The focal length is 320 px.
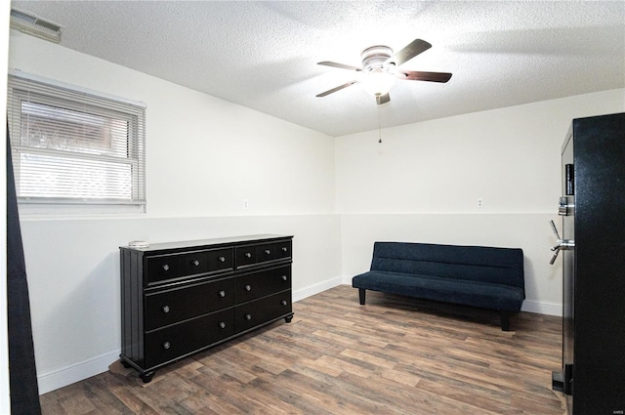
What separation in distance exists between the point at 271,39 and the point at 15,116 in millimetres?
1799

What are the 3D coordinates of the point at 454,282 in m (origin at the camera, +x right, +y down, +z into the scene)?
(1.62, 0.86, 3.63)

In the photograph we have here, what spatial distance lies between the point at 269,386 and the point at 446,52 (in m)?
2.81

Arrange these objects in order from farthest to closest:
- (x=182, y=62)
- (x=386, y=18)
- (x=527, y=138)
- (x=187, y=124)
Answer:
(x=527, y=138) → (x=187, y=124) → (x=182, y=62) → (x=386, y=18)

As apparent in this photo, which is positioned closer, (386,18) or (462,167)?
(386,18)

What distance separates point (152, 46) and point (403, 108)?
2.75m

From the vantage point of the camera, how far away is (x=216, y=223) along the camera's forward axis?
11.1ft

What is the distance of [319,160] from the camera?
198 inches

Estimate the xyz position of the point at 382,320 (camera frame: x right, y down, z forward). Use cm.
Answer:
(77, 124, 350)

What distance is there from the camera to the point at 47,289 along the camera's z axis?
2211mm

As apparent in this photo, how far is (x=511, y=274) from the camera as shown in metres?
3.59

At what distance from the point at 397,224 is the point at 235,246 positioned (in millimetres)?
2642

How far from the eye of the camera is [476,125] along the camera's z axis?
4.09m

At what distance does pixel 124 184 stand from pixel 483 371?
3205mm

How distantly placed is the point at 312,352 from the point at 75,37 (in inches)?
117

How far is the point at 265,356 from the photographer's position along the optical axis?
2666mm

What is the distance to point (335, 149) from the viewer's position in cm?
535

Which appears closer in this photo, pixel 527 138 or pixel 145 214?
pixel 145 214

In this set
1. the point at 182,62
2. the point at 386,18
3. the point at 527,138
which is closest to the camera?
the point at 386,18

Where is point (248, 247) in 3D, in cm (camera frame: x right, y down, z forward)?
(-62, 39, 307)

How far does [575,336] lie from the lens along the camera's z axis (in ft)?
4.53

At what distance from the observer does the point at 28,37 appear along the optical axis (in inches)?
85.4

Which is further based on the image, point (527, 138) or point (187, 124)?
point (527, 138)
